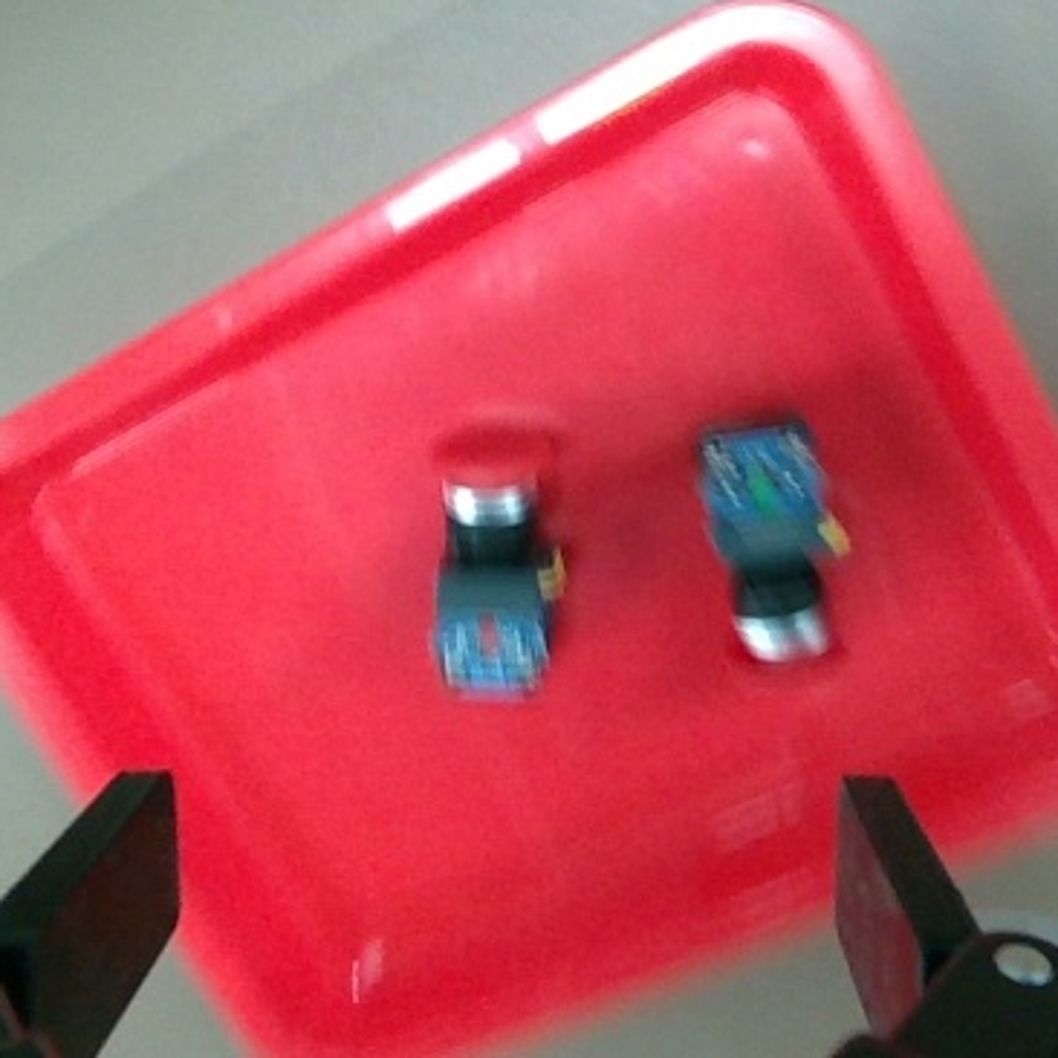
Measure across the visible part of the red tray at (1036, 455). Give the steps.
Real size ≈ 26.0 cm
Opposite edges: (352, 214), (715, 957)
Size in pixels = √((715 − 352)² + (957 − 214)²) = 827 px
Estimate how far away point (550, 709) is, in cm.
37.3
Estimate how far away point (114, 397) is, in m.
0.330
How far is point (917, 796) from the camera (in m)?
0.355
